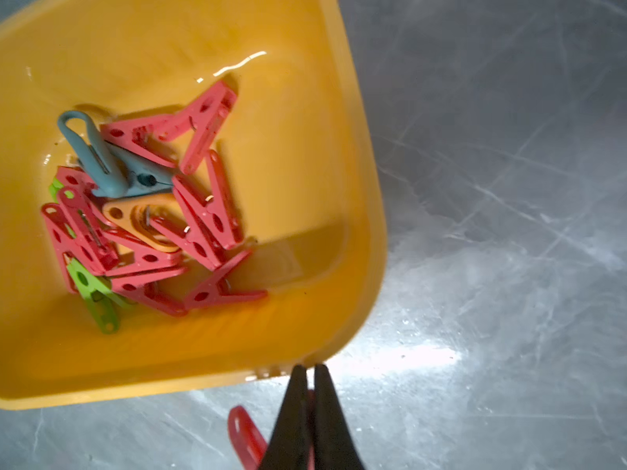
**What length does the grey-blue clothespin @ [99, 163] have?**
About 5.5 centimetres.

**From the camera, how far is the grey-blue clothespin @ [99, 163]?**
About 15.2 centimetres.

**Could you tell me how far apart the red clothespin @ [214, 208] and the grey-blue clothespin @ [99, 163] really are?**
About 6.8 centimetres.

